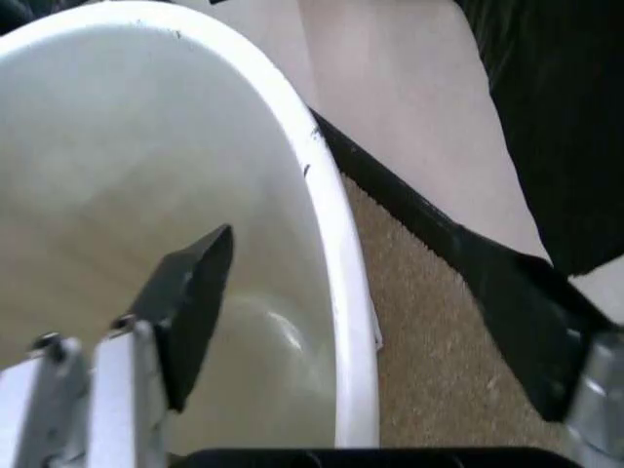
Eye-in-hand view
<question>What's the depth to the carpet located at (428, 341)?</question>
<answer>I'd estimate 33.6 cm.</answer>
<question>Is point (164, 167) in front of point (591, 196), as seen from the camera? Write 1 for yes and 0 for no.</question>
<answer>0</answer>
<question>Distance, the carpet located at (428, 341) to point (591, 196)?</question>
<answer>24.7 cm or so.</answer>
<question>Check which of point (504, 70) and point (427, 272) is farther from the camera.</question>
<answer>Point (427, 272) is the more distant one.</answer>
<question>Tell me the distance between the camera and point (200, 214).</question>
<answer>Maybe 20.9 cm.</answer>
